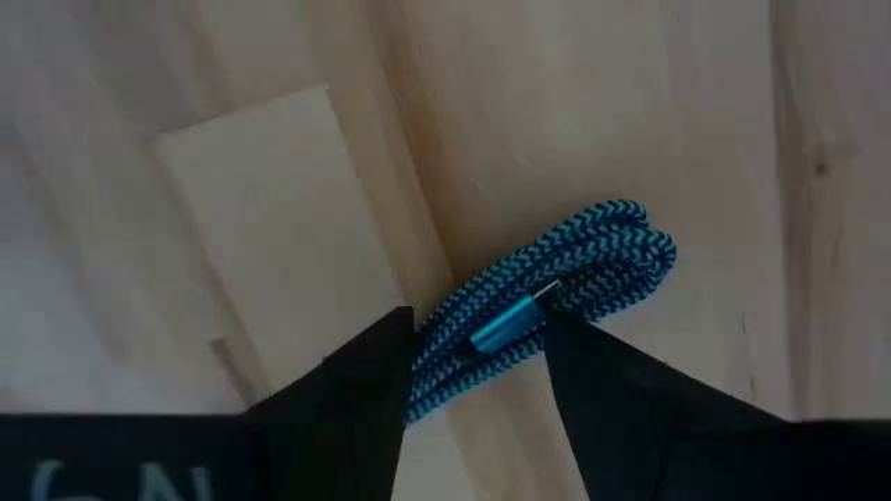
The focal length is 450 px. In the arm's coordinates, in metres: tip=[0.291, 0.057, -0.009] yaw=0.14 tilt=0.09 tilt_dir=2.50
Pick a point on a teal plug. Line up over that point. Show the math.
Teal plug: pixel (494, 334)
Spot straight below the gripper: (490, 333)
Offset right in the image ≈ 0.001 m
Offset up in the image ≈ 0.004 m
Image right, in the arm's axes = (cos(yaw), sin(yaw)) = (cos(0.14), sin(0.14)) = (0.990, 0.140)
Image up, in the arm's axes = (-sin(yaw), cos(yaw)) = (-0.140, 0.990)
Move = offset right × image right + offset up × image up = 0.001 × (0.990, 0.140) + 0.004 × (-0.140, 0.990) = (0.000, 0.004) m
Goal = tip + move = (0.291, 0.057) + (0.000, 0.004) = (0.291, 0.061) m
Distance to move = √(0.000² + 0.004²) = 0.004 m
Lined up before moving (within 0.02 m)? 0.004 < 0.02, so yes
